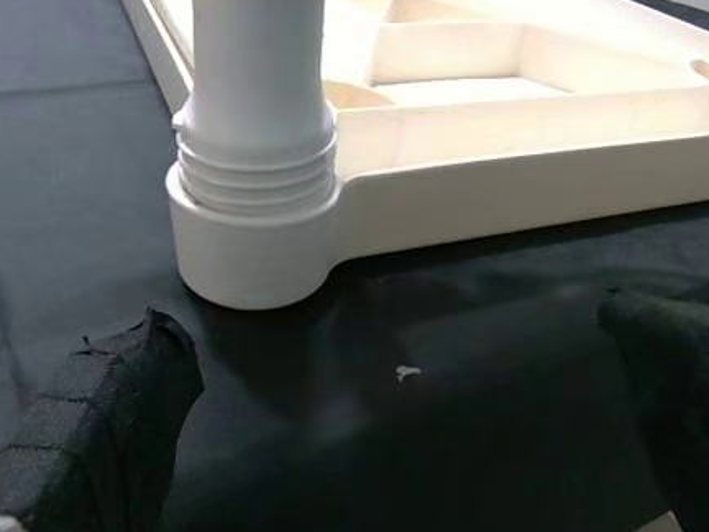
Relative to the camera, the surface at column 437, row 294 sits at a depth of 0.24 metres.
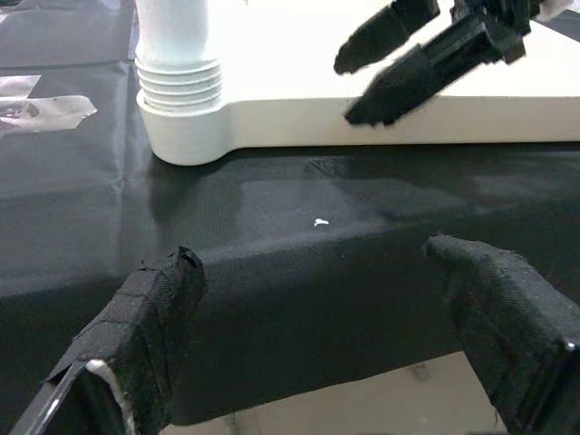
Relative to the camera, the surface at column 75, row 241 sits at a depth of 0.18 metres.
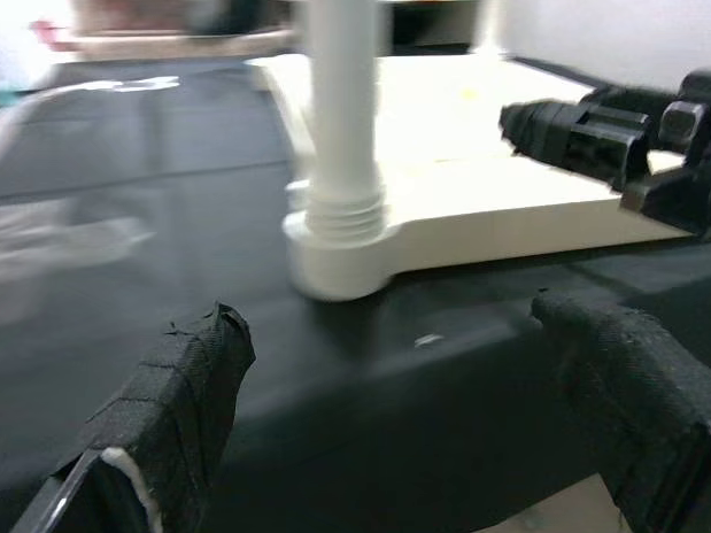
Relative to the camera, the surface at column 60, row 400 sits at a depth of 0.20 metres.
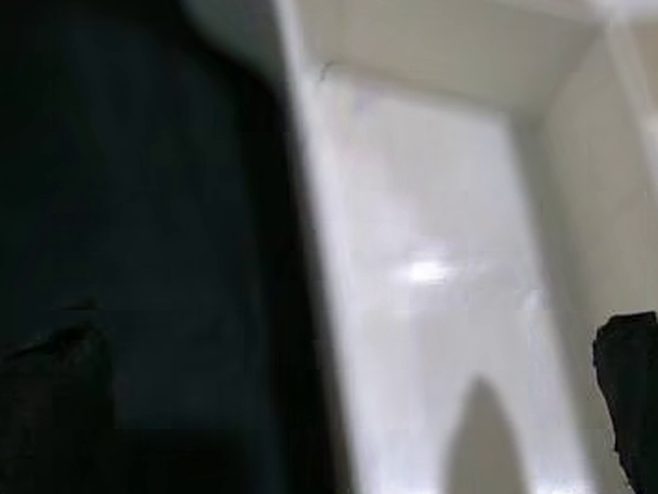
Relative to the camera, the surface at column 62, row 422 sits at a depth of 0.08 metres.
